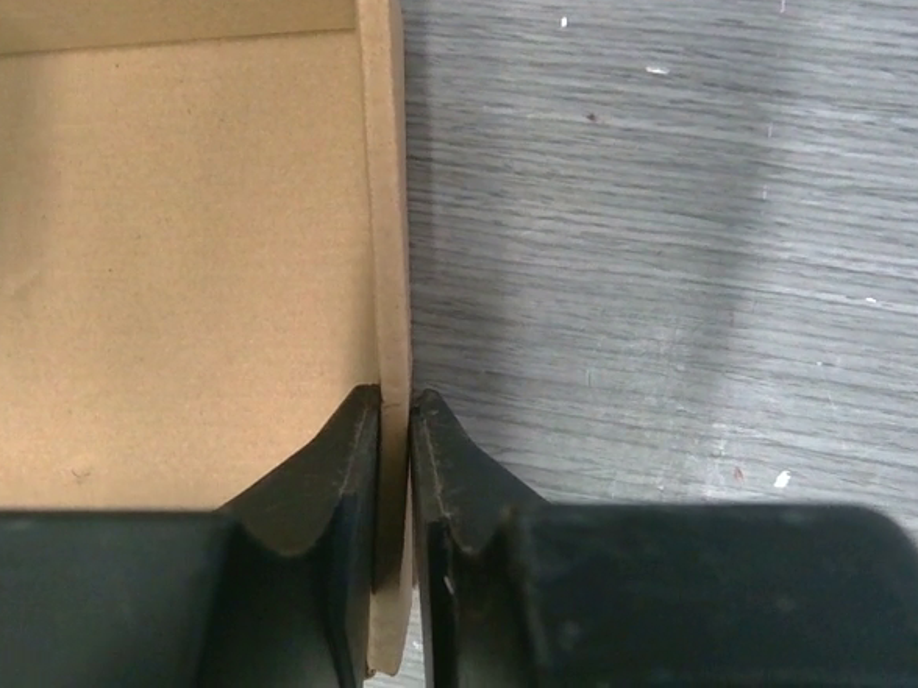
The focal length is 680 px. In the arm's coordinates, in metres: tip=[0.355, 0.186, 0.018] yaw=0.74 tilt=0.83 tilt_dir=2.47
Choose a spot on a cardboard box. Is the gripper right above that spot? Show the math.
Cardboard box: pixel (80, 122)
Where the gripper would land: (391, 403)
Offset right in the image ≈ -0.076 m
Offset up in the image ≈ 0.064 m
Image right, in the arm's axes = (cos(yaw), sin(yaw)) = (cos(0.74), sin(0.74)) = (0.738, 0.674)
Image up, in the arm's axes = (-sin(yaw), cos(yaw)) = (-0.674, 0.738)
Move = offset right · image right + offset up · image up = -0.076 · (0.738, 0.674) + 0.064 · (-0.674, 0.738) = (-0.099, -0.004) m
New position = tip + move = (0.355, 0.186) + (-0.099, -0.004) = (0.256, 0.182) m
Distance to move = √((-0.099)² + (-0.004)²) = 0.099 m
Lined up (within 0.02 m)? 0.099 ≥ 0.02, so no
